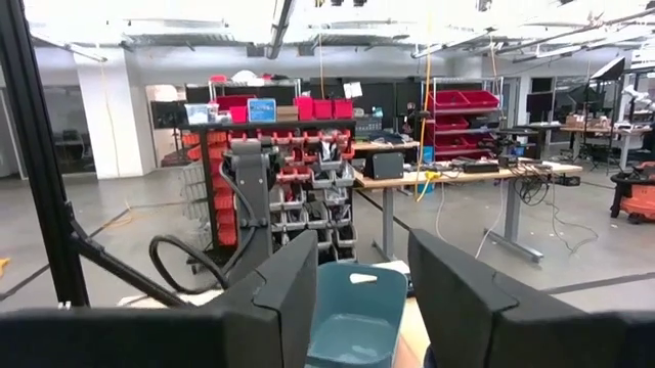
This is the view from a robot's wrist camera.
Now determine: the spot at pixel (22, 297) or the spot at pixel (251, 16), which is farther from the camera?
The spot at pixel (251, 16)
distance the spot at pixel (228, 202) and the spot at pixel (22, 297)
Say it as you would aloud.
One hundred sixty-nine centimetres
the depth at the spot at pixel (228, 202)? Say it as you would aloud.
Two hundred eighty-three centimetres
